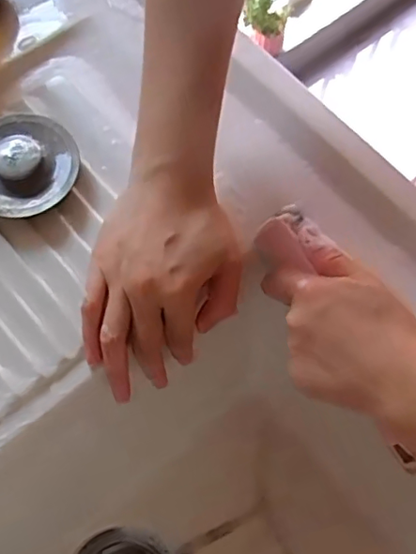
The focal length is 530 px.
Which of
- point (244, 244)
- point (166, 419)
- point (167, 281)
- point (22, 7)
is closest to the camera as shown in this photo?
point (167, 281)

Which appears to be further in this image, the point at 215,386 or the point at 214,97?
the point at 215,386

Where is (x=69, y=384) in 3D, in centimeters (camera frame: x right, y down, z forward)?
(-9.6, 7.8, 35.8)

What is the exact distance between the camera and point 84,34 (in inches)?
18.60

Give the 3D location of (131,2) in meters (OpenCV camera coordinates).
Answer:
(-0.062, -0.211, 0.480)

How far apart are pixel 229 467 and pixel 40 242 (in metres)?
0.294

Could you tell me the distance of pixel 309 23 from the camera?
165.1cm

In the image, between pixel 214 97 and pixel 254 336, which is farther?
pixel 254 336

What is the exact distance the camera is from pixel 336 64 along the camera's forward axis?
183.3 centimetres

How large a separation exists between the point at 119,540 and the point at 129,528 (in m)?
0.016

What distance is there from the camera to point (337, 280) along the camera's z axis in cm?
35.7

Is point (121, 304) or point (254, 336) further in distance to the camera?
point (254, 336)

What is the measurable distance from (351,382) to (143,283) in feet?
0.486

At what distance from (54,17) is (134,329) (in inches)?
10.87

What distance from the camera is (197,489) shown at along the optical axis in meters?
0.512

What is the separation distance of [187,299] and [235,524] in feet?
0.896

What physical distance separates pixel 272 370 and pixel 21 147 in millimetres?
314

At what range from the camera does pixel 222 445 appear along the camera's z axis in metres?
0.528

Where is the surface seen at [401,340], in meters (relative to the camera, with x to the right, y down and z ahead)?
(0.121, 0.044, 0.332)

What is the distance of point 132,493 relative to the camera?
0.500m

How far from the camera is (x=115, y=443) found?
50.9cm

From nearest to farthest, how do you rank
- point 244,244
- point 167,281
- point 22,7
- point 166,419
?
point 167,281, point 244,244, point 22,7, point 166,419

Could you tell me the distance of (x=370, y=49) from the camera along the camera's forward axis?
201.7 cm
